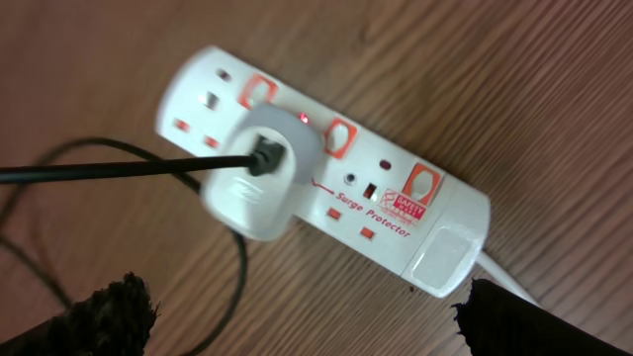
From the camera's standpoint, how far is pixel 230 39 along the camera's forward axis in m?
0.216

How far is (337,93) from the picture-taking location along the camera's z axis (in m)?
0.207

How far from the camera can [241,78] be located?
193 mm

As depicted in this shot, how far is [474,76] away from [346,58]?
0.257ft

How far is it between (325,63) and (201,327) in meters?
0.214

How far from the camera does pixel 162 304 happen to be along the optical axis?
0.247m

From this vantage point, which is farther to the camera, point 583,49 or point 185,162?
point 583,49

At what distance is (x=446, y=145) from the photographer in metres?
0.200

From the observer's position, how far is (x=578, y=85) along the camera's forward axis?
0.186 metres

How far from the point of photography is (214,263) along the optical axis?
0.236 meters

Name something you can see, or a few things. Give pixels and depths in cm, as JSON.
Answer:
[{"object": "socket", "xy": [396, 202], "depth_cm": 18.2}]

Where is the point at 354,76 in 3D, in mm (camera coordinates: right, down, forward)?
(26, -64, 205)

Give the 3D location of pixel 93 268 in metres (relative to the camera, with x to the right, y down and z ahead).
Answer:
(-0.175, 0.073, 0.253)

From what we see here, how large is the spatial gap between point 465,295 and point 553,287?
5.2 cm

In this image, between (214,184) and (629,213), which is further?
(629,213)

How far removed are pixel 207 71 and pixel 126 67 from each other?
8.2 centimetres

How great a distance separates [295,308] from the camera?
230 millimetres
